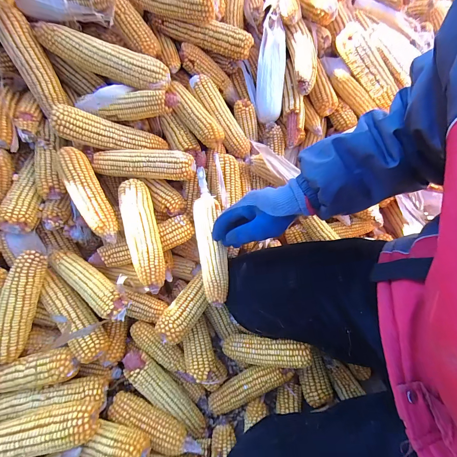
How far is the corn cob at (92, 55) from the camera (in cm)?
47.6
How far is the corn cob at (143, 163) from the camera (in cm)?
49.4
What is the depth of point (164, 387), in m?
0.444
